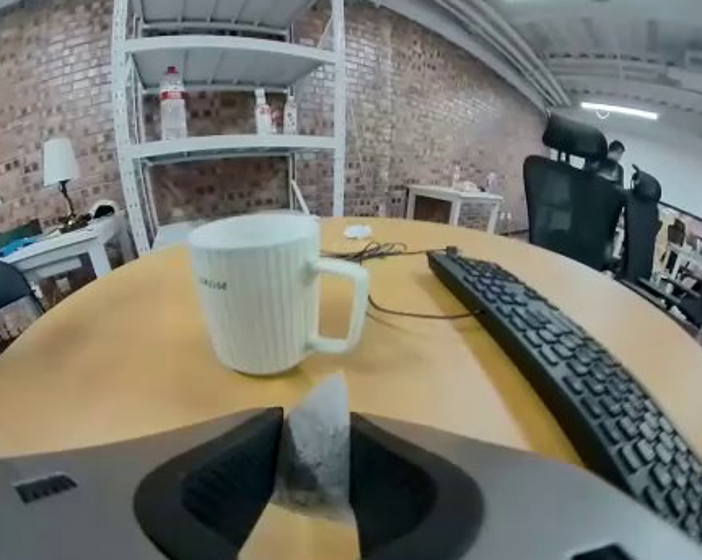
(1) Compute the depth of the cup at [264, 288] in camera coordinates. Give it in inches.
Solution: Its depth is about 5.0 in.
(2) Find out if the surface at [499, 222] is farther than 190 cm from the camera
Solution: Yes.
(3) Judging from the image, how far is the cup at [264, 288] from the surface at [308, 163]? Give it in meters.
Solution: Around 1.785 m, point to point.
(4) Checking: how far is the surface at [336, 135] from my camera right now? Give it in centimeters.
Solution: 107.6 cm or so.
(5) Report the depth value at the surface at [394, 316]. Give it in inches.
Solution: The camera is 9.3 in from the surface at [394, 316].
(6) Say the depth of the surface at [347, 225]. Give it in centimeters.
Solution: 59.4 cm or so.
